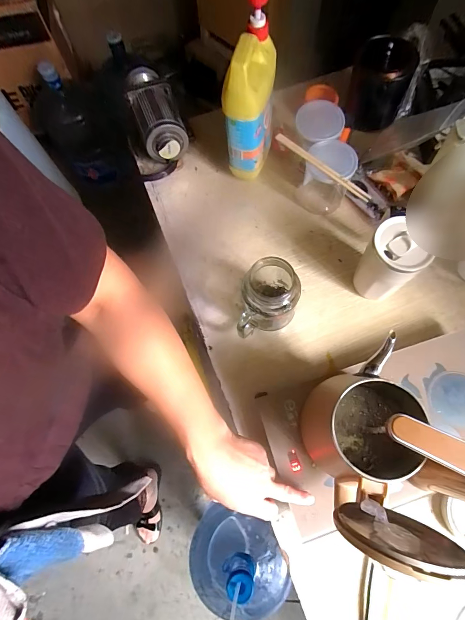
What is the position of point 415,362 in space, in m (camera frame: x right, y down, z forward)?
(0.289, 0.082, 0.469)

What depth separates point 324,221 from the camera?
2.017ft

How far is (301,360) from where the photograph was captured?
0.53m

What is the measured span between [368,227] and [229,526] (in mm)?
757

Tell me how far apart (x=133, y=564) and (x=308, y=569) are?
89.2cm

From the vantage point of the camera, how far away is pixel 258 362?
535 millimetres

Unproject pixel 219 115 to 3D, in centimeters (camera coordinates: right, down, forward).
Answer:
(-2.4, -42.6, 71.0)

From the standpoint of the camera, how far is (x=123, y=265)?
343 mm

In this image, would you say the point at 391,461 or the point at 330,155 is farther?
the point at 330,155

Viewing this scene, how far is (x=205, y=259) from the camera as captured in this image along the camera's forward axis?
0.61 metres

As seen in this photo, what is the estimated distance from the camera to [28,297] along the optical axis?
266 millimetres

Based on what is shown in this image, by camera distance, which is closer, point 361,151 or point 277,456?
point 277,456

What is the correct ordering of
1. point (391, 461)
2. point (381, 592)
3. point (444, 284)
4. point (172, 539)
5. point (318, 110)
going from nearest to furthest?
point (391, 461) < point (381, 592) < point (444, 284) < point (318, 110) < point (172, 539)

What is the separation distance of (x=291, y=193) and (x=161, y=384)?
1.572 ft

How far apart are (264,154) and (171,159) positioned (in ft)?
0.65

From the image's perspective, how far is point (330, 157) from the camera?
57.2 cm

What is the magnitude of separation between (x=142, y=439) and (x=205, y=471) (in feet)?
2.92

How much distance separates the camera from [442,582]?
0.41 metres

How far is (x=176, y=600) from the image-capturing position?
3.290 ft

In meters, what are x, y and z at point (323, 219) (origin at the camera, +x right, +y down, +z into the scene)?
(0.185, -0.180, 0.617)

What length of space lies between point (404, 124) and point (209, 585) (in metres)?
1.07

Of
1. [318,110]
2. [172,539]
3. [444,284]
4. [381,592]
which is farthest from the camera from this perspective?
[172,539]

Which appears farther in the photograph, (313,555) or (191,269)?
(191,269)
